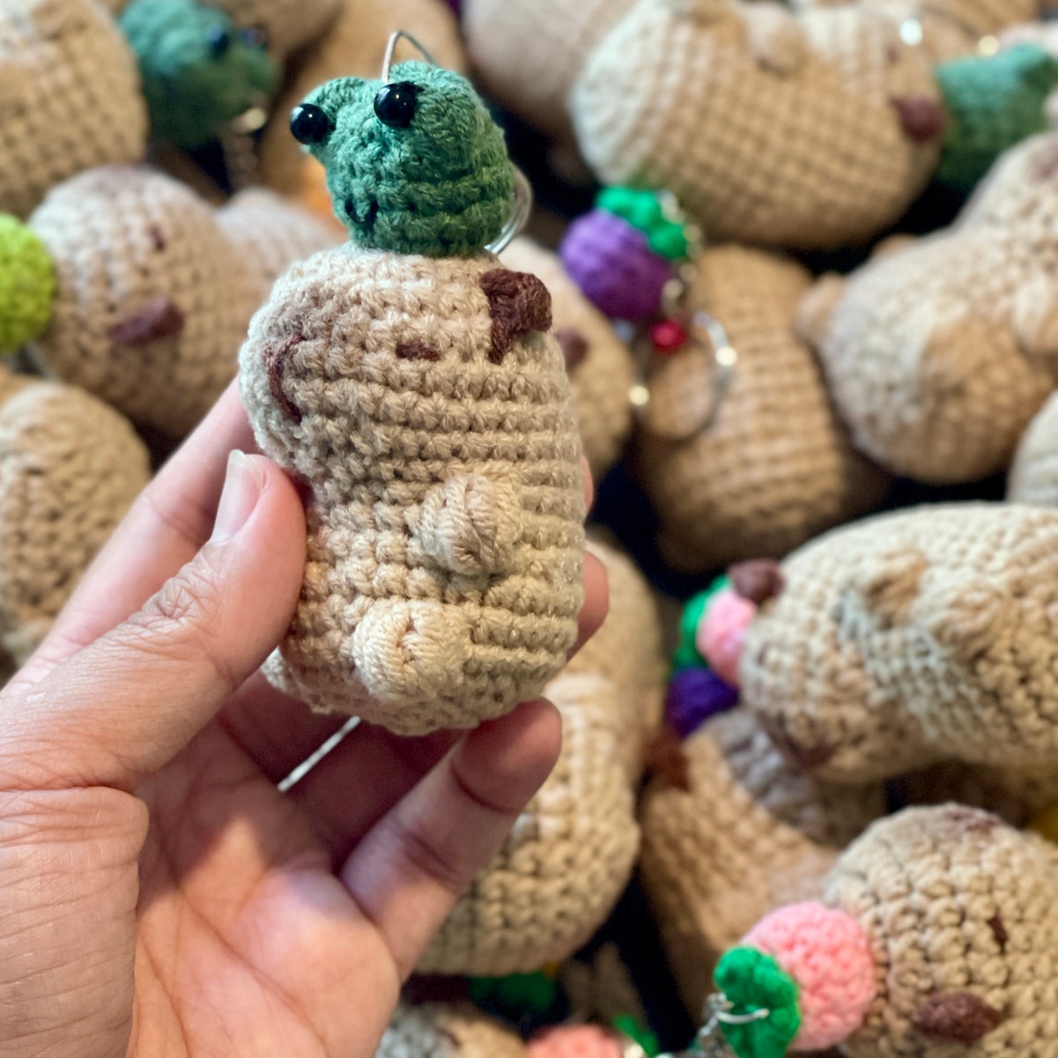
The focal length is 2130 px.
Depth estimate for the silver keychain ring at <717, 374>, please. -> ~18.8 inches
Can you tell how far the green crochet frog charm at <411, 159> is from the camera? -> ~12.4 inches
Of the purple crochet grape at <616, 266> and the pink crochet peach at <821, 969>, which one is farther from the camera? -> the purple crochet grape
